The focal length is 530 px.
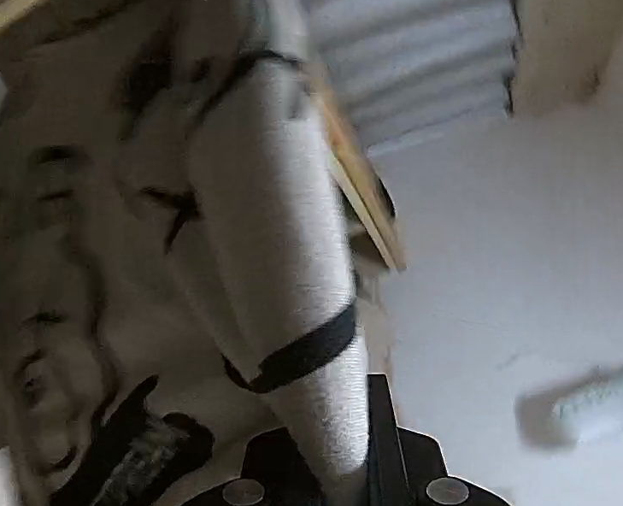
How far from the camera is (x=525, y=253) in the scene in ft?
3.809

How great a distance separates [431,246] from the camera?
1230 millimetres

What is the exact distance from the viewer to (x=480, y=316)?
3.789ft

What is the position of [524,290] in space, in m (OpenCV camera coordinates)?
(0.488, 0.086, 1.141)

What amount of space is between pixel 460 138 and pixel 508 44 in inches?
13.15

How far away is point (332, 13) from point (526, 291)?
747 millimetres

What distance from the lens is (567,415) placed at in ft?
3.095

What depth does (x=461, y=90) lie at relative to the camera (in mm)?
1117

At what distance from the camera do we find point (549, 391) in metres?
1.065

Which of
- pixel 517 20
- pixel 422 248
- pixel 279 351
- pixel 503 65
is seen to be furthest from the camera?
pixel 422 248

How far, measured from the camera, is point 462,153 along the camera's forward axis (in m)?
1.268

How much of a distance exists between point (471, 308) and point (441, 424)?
0.896ft

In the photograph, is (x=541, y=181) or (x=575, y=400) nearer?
(x=575, y=400)

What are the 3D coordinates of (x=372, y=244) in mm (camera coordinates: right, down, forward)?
(117, -16, 1017)

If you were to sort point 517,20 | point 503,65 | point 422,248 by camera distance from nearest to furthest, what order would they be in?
point 517,20 < point 503,65 < point 422,248

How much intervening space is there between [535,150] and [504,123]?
0.351ft

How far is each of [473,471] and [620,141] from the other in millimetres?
887

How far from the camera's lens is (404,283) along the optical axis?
1.225 metres

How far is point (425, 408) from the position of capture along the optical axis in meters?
1.134

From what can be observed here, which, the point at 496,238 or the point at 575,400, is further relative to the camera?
the point at 496,238

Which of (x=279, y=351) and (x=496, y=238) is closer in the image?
(x=279, y=351)

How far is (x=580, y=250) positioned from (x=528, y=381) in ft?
1.087

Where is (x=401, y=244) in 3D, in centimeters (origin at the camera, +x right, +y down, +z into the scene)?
(19.6, -2.0, 114.3)
